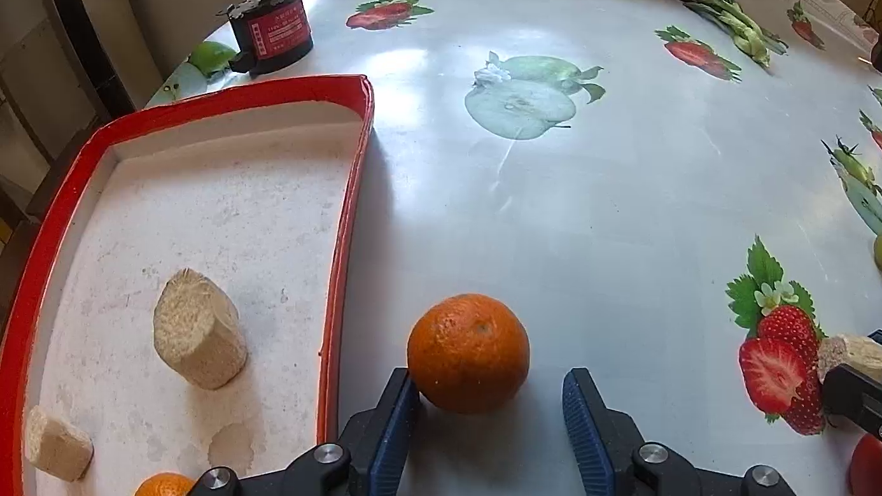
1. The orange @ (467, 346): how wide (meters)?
0.034
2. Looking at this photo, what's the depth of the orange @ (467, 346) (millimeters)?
102
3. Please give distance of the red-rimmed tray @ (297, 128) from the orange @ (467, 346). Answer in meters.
0.158
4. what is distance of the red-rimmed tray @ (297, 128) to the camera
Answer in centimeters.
18.1
